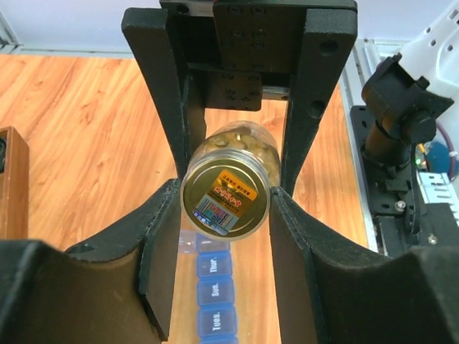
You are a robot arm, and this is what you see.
> How far left or right should I steer the arm to line up with the blue pill-organizer strip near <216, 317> (centimetres)? Positive means right.
-1.4
> How far would my fingertips travel in a straight line to get to the bottle near <232, 172> (centimetres)?
1.7
